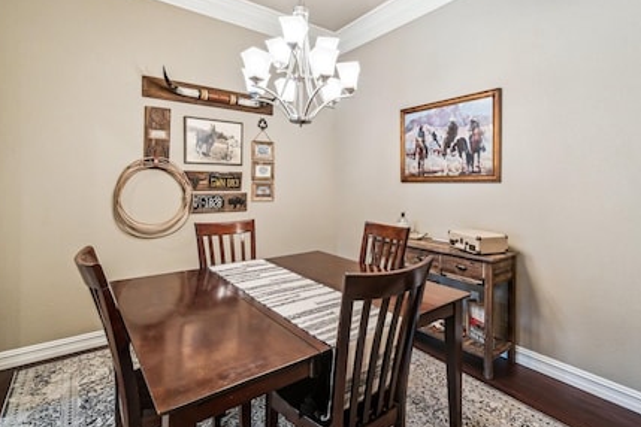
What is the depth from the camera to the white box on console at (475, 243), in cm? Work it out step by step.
Opposite edges: (448, 239), (509, 245)
Physical size parallel to the image plane ≈ 40.1 cm
Apparent size = sqrt((509 - 448)^2 + (245 - 239)^2) = 61 px
Focal length ≈ 360 px
Depth = focal length * physical size / apparent size = 360 * 40.1 / 61 = 236.7 cm
